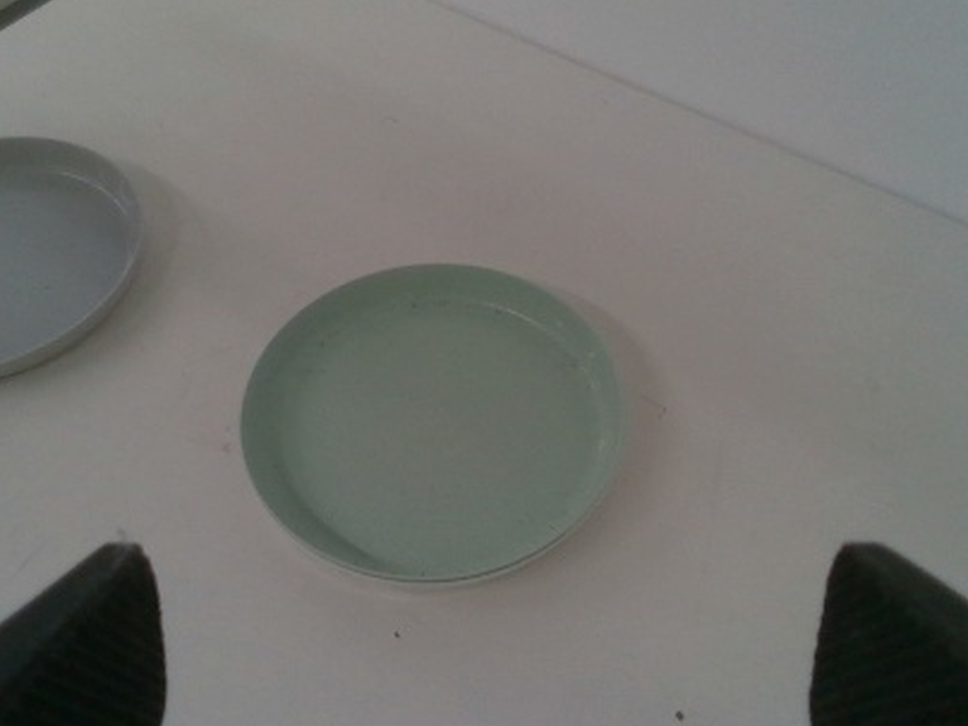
### Along the gripper's pointing direction, how far is the fingertip plane from the pale mint green bowl at (437, 418), in millimetres?
395 mm

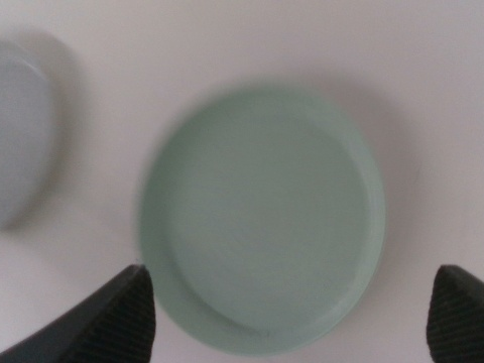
### Along the gripper's pointing direction, how far is the fingertip plane from the mint green bowl at (265, 218), in millimetres?
220 mm

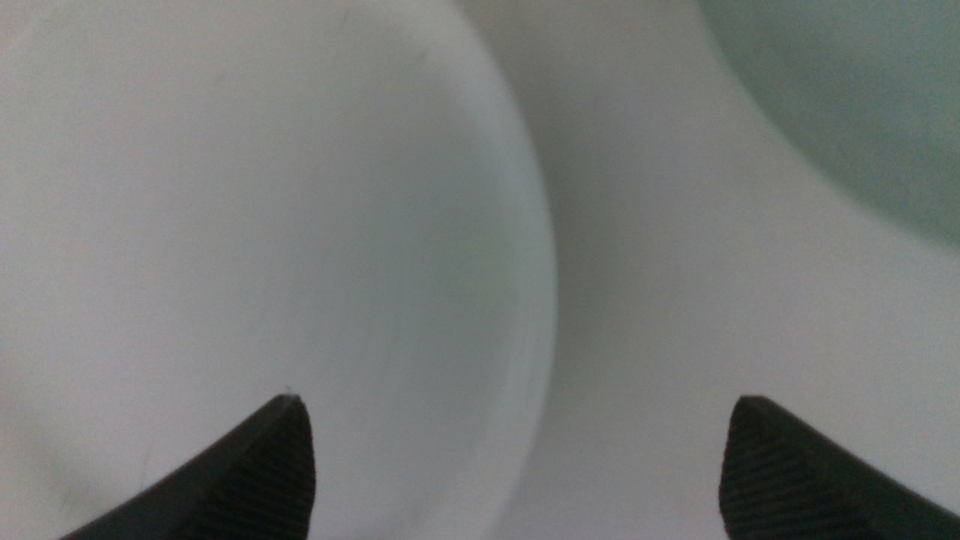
### Along the gripper's pointing direction, how far is the fingertip plane from the green bowl at (855, 104), in millimetres?
66 mm

